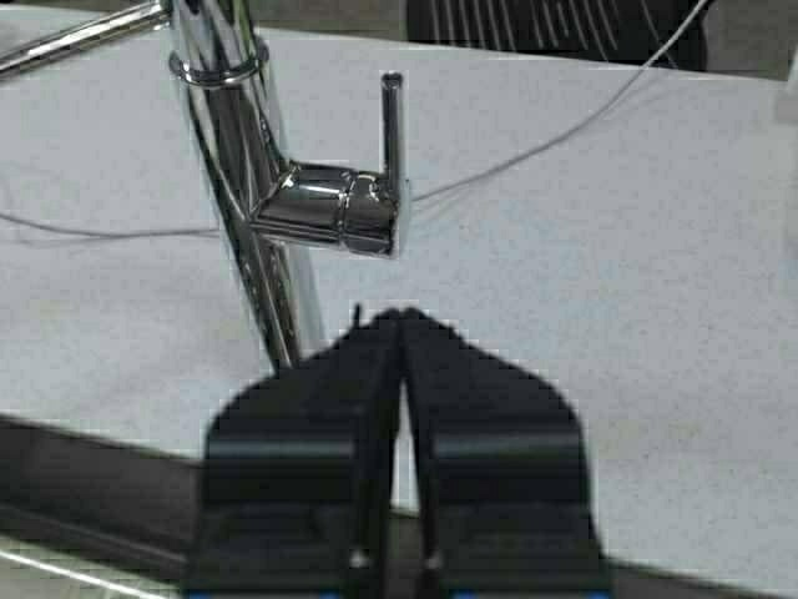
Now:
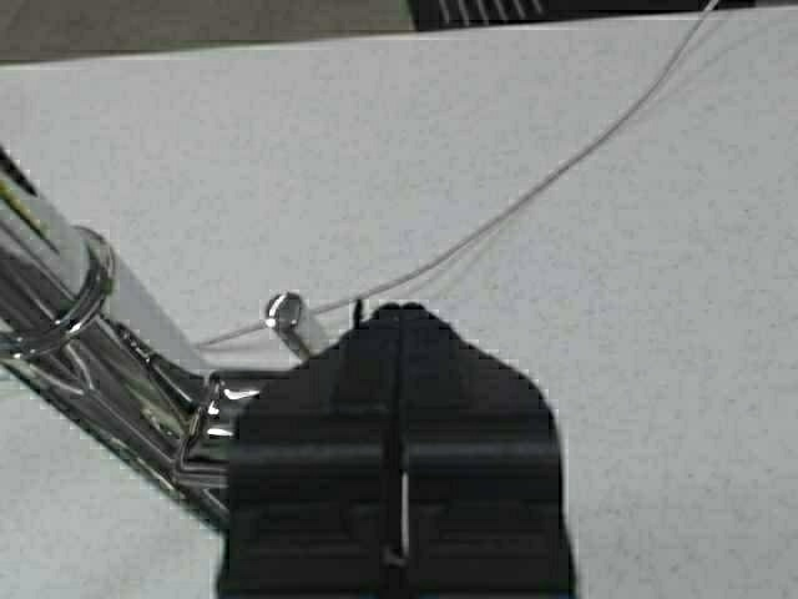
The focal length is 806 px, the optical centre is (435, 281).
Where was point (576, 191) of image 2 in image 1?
[535, 171]
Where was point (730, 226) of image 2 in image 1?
[646, 212]
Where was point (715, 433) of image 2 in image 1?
[613, 345]
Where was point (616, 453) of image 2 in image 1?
[539, 348]
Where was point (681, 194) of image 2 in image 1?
[613, 185]
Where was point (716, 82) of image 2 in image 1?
[651, 115]
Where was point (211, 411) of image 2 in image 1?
[298, 183]
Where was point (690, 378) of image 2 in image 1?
[601, 307]
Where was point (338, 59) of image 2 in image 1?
[358, 48]
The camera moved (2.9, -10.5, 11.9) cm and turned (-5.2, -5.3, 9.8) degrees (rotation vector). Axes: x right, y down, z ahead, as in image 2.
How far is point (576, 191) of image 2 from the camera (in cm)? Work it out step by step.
Match in image 1: (535, 171)
Lens distortion: small
With the camera's turn undone = (535, 171) rotated by (5.2, 5.3, -9.8) degrees = (587, 71)
Shift in y = 71 - 191 = -120 px
Pixels from centre = 71 - 281 = -210 px
Depth = (focal length · move down - pixels from centre · move ahead) / shift = (806 · (-10.5) - (-210) · 11.9) / (-120) = (-8463 - (-2499)) / (-120) = -5964 / (-120) = 49.7 cm
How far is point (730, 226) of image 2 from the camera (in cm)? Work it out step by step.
Match in image 1: (646, 212)
Lens distortion: small
With the camera's turn undone = (646, 212) rotated by (5.2, 5.3, -9.8) degrees = (709, 92)
Shift in y = 92 - 226 = -134 px
Pixels from centre = 92 - 281 = -189 px
Depth = (focal length · move down - pixels from centre · move ahead) / shift = (806 · (-10.5) - (-189) · 11.9) / (-134) = (-8463 - (-2249.1)) / (-134) = -6213.9 / (-134) = 46.4 cm
